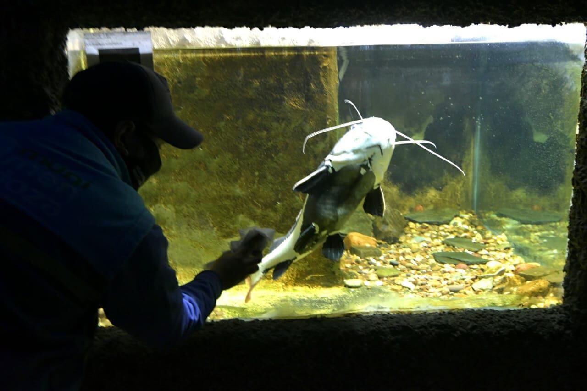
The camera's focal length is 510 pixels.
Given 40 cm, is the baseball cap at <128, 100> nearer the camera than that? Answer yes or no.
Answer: No.
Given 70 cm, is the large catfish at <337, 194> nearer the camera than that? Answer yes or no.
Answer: No.
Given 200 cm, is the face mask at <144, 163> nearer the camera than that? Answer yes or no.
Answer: Yes.
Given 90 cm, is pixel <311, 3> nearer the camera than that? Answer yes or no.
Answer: No.
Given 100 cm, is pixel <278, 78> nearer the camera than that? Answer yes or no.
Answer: No.
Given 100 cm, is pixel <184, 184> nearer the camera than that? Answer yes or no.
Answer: No.
